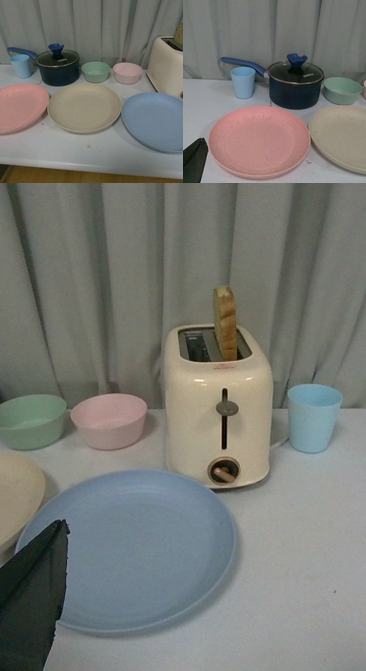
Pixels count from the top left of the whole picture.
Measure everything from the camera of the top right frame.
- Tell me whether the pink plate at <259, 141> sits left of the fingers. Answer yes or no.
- yes
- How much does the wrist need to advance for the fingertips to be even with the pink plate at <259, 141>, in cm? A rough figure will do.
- 28 cm
